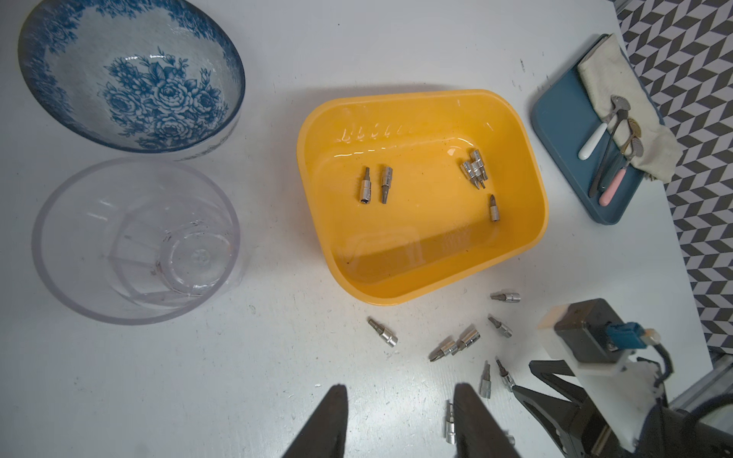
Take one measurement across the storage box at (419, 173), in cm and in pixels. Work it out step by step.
Actual span ≈ 17.4 cm
Edge pixels: (395, 94), (452, 282)
Apparent span = √((452 − 395)² + (282 − 94)²) = 196 px
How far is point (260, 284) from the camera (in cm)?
23.4
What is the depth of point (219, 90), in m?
0.220
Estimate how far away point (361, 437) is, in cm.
24.5
